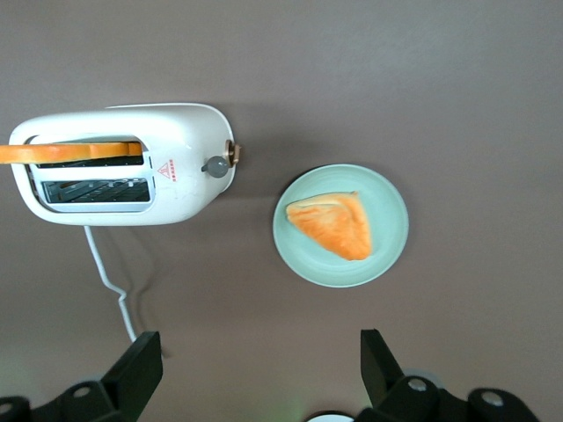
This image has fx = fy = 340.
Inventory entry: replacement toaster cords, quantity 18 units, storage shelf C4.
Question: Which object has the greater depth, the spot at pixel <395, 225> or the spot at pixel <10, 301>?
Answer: spot at pixel <10, 301>

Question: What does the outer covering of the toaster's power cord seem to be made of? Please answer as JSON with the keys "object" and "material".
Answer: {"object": "power cord covering", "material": "plastic"}

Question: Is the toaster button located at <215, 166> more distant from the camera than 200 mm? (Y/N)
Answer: Y

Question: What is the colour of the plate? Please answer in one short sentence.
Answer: The plate is a pale turquoise green.

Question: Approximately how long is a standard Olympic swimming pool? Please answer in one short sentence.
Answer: A standard Olympic swimming pool is 50 metres long.

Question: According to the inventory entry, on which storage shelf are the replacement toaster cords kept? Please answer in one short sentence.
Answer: The replacement toaster cords are kept on storage shelf C4.

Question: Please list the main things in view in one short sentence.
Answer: The photo shows a toaster with a long object over its slot, a power cord, a plate holding a piece of pastry, and the jaws of a gripper.

